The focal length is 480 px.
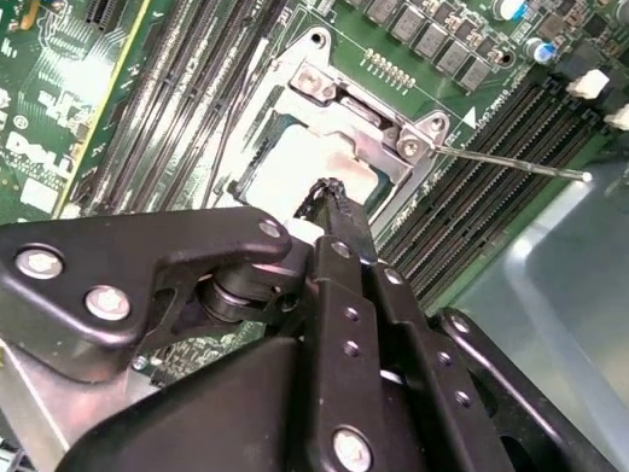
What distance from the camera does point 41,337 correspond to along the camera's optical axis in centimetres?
6.5

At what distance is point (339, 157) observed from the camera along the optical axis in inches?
7.52

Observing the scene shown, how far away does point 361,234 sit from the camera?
0.477 ft

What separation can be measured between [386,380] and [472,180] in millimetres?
131

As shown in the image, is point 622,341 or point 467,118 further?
point 467,118

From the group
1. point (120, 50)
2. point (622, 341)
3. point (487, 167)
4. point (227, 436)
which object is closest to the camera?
point (227, 436)

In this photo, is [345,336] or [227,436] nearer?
[227,436]

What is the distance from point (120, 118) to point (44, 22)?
0.136 ft

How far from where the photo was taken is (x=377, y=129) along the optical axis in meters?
0.186

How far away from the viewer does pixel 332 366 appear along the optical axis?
0.076 meters

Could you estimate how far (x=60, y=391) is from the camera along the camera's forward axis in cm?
6.6

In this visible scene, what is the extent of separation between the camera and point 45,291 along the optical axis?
0.065 m

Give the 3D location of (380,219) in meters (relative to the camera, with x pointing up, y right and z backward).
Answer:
(0.007, 0.029, -0.211)

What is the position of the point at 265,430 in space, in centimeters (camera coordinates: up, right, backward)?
(-2.8, -0.7, -6.8)

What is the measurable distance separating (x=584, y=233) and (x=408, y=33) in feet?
0.346

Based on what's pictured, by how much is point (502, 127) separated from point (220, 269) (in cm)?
13.6

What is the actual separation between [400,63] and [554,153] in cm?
7.4

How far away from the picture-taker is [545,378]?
6.76 inches

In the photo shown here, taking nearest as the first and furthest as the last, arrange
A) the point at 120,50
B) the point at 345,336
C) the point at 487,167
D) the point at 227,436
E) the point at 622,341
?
1. the point at 227,436
2. the point at 345,336
3. the point at 622,341
4. the point at 120,50
5. the point at 487,167

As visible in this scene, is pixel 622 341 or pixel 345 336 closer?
pixel 345 336

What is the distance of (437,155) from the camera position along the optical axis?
199mm

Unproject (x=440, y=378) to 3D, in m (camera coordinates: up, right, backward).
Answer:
(-0.026, 0.023, -0.087)

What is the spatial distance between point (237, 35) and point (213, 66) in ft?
0.047
